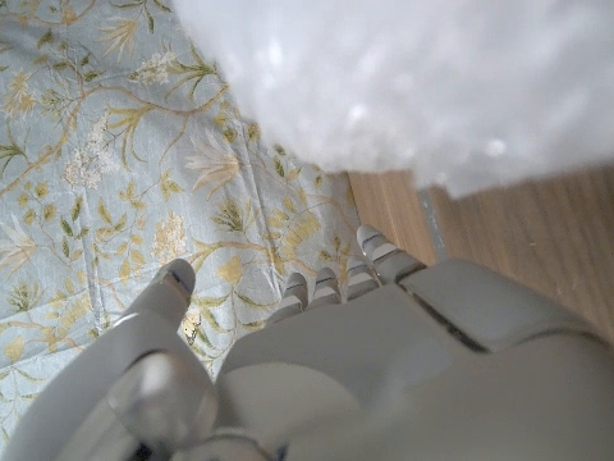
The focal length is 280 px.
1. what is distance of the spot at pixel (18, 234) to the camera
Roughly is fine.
That's 20 inches.
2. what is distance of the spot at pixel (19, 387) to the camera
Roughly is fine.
That's 18 inches.
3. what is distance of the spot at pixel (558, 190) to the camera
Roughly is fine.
That's 5 inches.
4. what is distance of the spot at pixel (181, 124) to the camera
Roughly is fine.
That's 20 inches.
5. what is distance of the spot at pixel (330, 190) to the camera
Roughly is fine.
That's 19 inches.
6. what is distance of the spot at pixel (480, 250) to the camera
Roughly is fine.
That's 8 inches.
